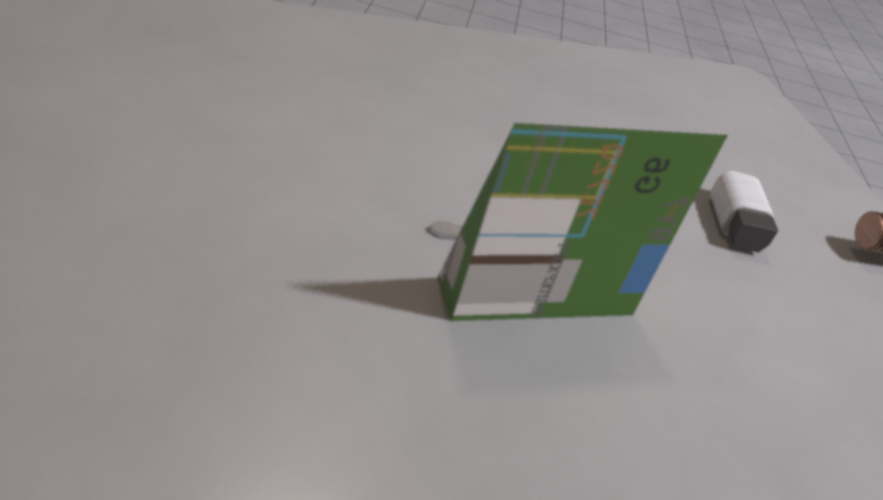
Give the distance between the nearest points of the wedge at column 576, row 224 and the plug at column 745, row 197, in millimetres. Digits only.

59

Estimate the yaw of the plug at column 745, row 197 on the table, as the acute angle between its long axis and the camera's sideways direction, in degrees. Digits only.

85

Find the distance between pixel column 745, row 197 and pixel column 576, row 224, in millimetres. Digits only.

114

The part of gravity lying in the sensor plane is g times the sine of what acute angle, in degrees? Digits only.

51

